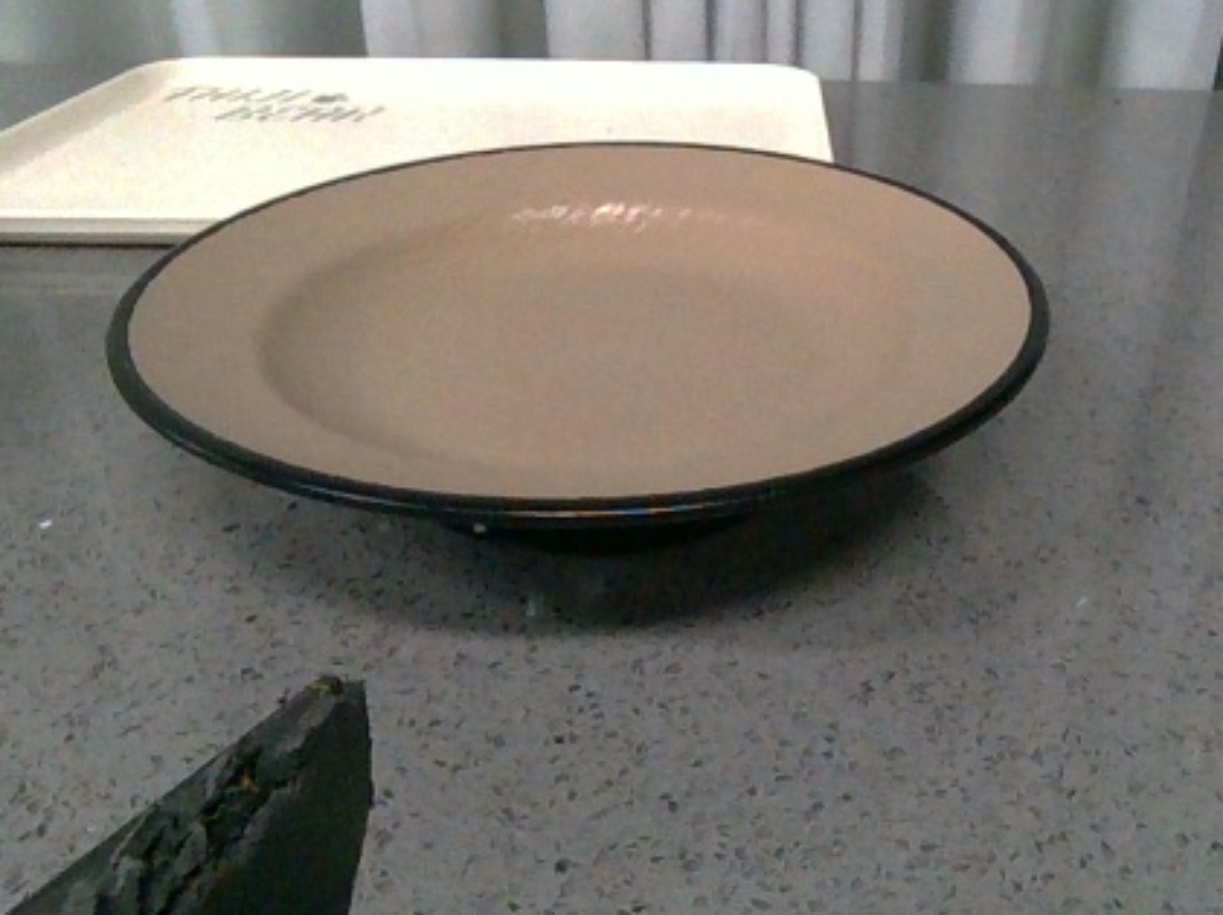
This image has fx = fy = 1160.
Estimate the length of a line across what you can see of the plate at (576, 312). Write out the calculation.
Physical size ≈ 20.8 cm
Edge pixels: (108, 339), (1047, 339)
Apparent size = 1047 − 108 = 939 px
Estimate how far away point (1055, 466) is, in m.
0.301
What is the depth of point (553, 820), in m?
0.196
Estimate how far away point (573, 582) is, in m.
0.254
